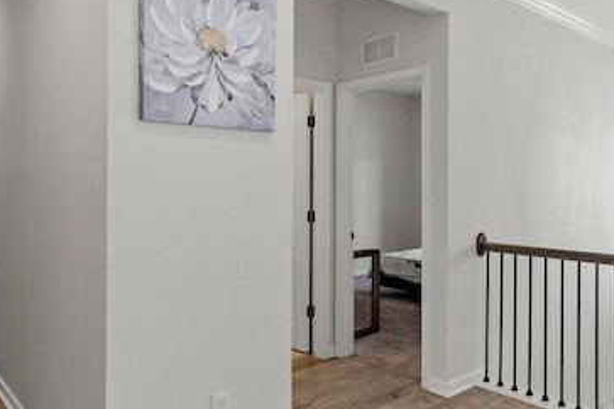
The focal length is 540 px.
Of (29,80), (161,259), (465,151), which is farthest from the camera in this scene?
(465,151)

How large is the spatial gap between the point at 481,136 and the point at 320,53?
133cm

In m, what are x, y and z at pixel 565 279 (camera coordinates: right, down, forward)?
(2.15, 0.62, 4.40)

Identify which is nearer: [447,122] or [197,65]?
[197,65]

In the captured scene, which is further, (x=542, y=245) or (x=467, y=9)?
(x=542, y=245)

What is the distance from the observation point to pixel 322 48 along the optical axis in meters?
4.01

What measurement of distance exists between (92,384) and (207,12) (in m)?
1.49

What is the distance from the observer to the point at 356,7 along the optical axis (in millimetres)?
3943

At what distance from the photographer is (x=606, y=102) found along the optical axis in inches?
194

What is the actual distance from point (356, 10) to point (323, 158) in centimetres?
110

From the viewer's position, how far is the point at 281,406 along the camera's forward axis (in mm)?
2475

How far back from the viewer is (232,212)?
228cm

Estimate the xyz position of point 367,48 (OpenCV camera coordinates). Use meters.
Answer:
(0.44, -1.11, 3.82)

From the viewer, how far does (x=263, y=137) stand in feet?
7.80

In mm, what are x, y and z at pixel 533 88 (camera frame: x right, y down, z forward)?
(1715, -875, 4002)

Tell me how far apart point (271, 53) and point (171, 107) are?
1.83 feet

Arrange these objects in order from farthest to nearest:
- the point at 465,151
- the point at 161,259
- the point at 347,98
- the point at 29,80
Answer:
the point at 347,98
the point at 465,151
the point at 29,80
the point at 161,259

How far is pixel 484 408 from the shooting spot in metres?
3.14

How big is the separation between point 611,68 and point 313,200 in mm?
3228

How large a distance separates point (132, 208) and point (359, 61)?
7.87ft

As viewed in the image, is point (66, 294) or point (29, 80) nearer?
point (66, 294)

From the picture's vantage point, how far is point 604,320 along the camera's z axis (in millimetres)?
4977

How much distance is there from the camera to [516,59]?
3.84 metres
